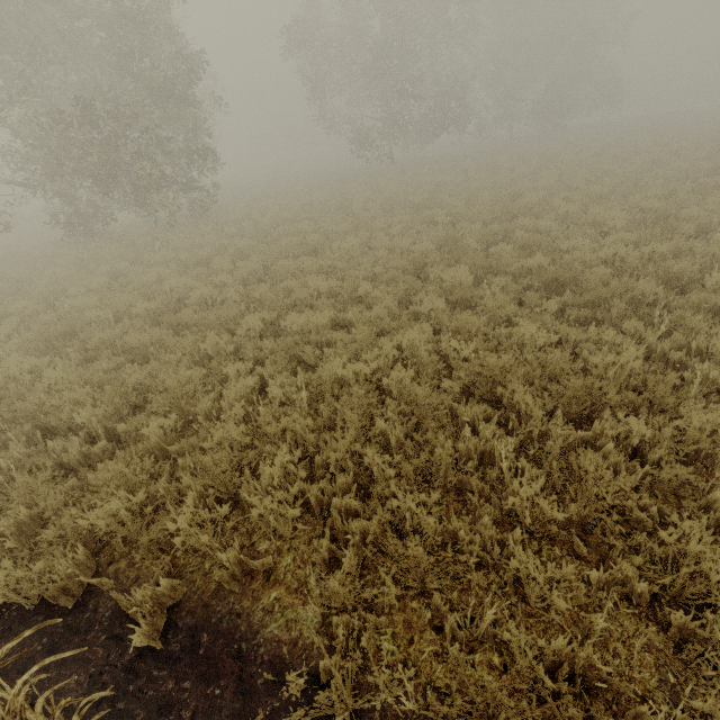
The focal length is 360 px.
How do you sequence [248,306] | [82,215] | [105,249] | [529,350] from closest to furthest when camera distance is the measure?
[529,350]
[248,306]
[105,249]
[82,215]

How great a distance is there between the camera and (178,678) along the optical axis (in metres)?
2.83

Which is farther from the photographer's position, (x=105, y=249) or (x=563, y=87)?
(x=563, y=87)

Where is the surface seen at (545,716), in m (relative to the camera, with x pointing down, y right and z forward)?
(2.09, 1.09, 2.12)

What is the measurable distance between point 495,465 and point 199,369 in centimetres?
461

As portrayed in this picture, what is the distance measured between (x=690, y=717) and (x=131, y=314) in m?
11.0

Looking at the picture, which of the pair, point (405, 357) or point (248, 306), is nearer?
point (405, 357)

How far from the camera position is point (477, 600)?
9.86 ft

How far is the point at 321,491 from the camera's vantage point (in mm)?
3918

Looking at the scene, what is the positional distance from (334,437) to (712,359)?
202 inches

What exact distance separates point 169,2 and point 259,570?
780 inches

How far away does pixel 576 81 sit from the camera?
34344mm

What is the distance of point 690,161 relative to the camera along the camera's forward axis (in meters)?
16.5

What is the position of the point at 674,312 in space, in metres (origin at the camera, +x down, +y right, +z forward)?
(-0.77, 5.05, 5.79)

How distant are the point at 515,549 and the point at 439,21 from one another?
34.2 metres

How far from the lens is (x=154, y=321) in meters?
8.81

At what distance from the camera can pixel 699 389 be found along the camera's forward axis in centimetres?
446

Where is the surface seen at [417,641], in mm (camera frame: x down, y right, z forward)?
(2206, 454, 2818)

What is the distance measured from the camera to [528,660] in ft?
7.84

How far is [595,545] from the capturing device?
10.7 feet

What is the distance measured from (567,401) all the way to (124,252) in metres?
16.1

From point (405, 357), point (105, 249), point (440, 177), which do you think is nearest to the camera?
point (405, 357)
